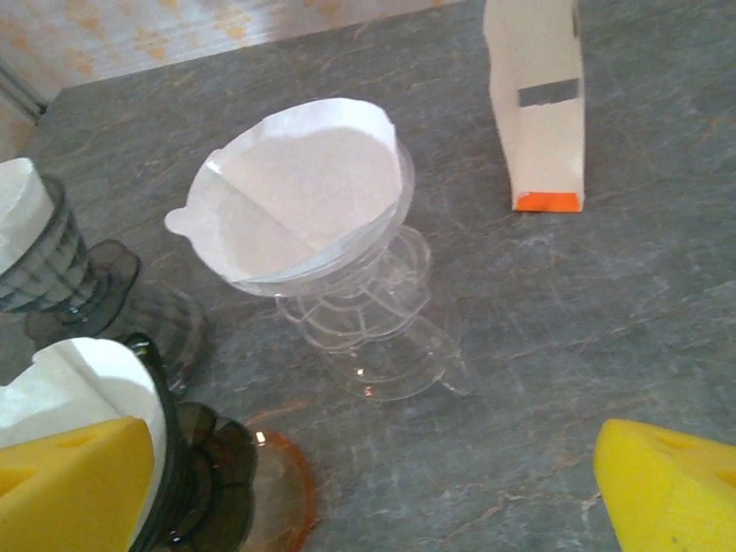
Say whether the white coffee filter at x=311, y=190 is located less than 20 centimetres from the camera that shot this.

No

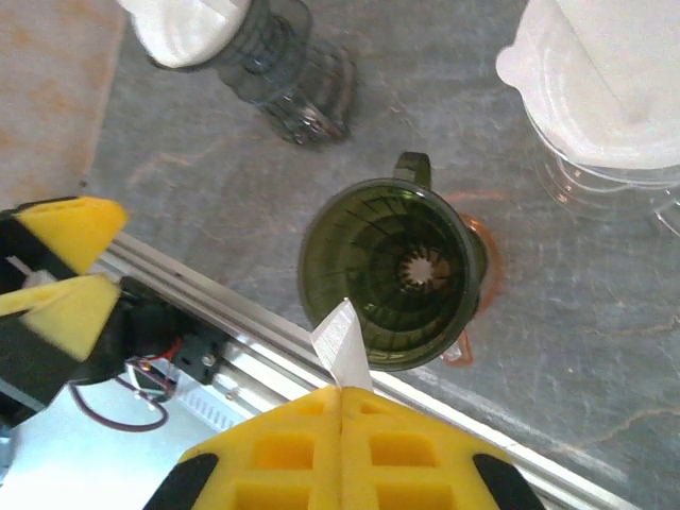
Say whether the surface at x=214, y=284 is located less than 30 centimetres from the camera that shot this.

No

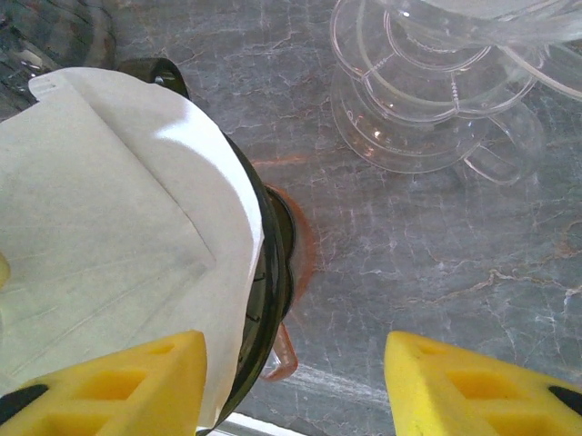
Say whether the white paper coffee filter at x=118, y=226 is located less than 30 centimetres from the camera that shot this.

Yes

